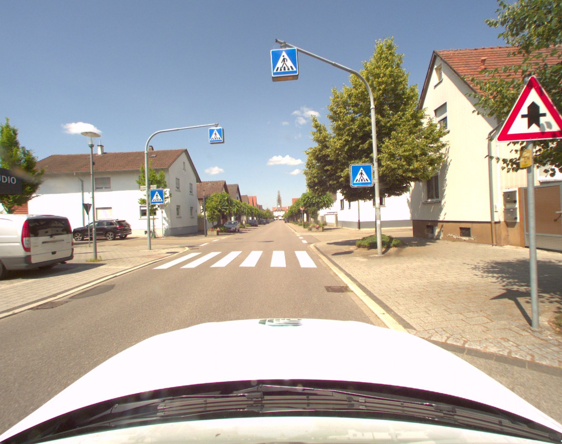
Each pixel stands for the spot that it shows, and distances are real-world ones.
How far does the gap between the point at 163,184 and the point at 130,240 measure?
5.62 m

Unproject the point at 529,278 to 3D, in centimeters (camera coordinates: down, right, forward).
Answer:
(110, 494, 538)

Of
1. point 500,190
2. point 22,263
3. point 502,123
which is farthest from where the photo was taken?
point 500,190

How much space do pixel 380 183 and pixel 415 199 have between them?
17.9 ft

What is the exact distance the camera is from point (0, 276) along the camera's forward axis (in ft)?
23.8

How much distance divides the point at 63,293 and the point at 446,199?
13.9 m

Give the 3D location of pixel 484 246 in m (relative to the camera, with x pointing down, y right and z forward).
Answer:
(0.84, 7.07, 9.37)

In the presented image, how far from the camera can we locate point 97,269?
29.3 ft

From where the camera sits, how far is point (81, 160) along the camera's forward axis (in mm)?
27997

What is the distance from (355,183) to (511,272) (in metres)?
5.01

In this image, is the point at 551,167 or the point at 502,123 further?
the point at 551,167

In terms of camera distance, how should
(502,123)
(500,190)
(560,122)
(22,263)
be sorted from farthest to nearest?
(500,190) > (22,263) > (560,122) > (502,123)

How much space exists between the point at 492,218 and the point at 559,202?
1.96m

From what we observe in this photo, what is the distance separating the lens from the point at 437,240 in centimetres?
1268

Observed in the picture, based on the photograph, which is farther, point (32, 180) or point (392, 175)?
point (32, 180)

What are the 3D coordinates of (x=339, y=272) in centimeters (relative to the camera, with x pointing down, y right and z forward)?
(140, 164, 757)

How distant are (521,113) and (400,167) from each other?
644 cm

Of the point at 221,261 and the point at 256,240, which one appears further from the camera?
the point at 256,240

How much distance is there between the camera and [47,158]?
1145 inches

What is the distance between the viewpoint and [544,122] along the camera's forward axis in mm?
3133

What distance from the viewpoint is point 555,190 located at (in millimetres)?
7398

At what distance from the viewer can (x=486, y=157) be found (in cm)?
482

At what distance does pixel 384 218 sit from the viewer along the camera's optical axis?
25.7 metres
